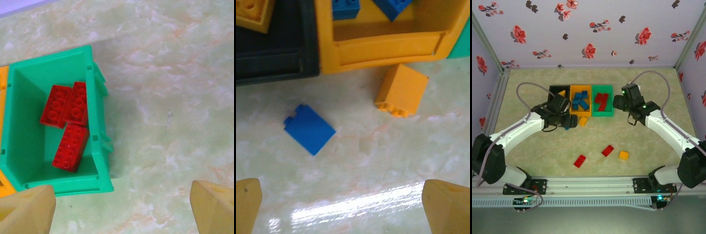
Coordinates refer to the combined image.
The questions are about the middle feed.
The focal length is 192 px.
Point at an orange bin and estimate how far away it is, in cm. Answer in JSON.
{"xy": [388, 46], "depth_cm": 16.1}
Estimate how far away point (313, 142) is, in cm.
18.0
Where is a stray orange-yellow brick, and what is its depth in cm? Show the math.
Pixel: (401, 91)
Edges: (392, 114), (410, 68)
Size in pixels = √((410 − 392)² + (114 − 68)²) = 49 px
Real size ≈ 4.7 cm
Distance = focal length × real size / size in pixels = 192 × 4.7 / 49 = 18.4 cm
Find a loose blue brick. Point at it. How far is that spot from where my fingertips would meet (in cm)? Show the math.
Where the fingertips would meet: pixel (341, 176), depth ≈ 9.5 cm
Loose blue brick: pixel (308, 129), depth ≈ 17.9 cm
Forward = object depth − fingertip depth = 17.9 − 9.5 = 8.4 cm
Right of the fingertips ≈ -3.0 cm
Down from the fingertips ≈ -1.8 cm
Straight-line distance = √(forward² + right² + down²) = √(8.4² + (-3.0)² + (-1.8)²) = 9.1 cm
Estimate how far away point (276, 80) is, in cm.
16.3
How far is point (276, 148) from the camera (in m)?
0.189
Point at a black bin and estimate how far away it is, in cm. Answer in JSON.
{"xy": [246, 68], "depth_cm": 14.8}
